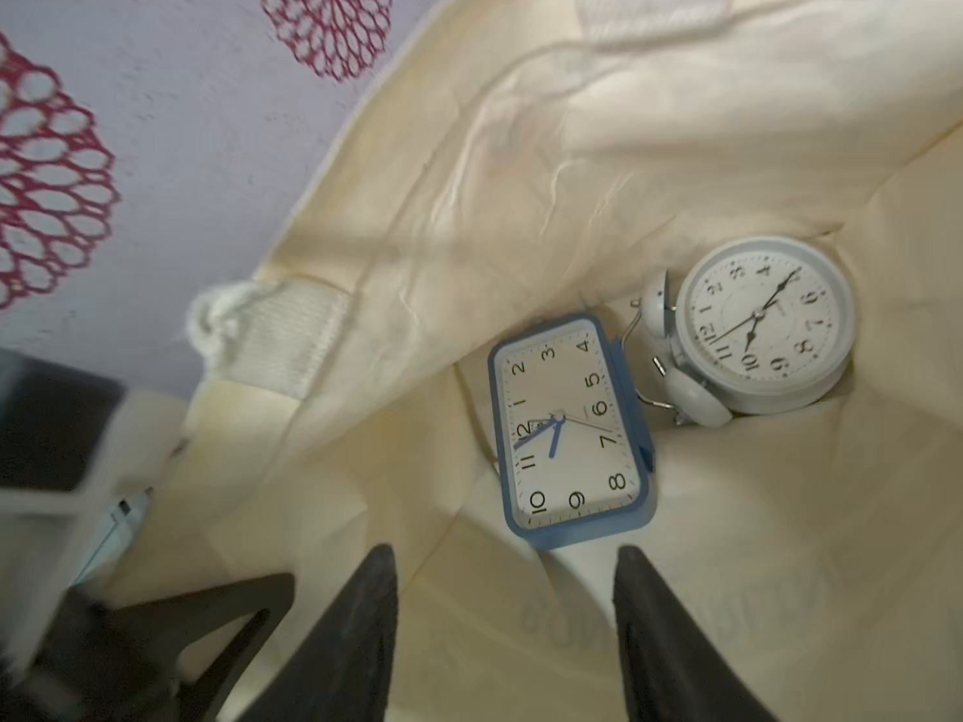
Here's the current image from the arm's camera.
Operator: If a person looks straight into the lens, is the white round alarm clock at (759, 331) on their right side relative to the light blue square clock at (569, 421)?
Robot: No.
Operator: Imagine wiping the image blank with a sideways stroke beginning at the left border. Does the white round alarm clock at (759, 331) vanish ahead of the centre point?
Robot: No.
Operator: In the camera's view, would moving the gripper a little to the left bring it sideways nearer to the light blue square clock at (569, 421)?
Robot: No.
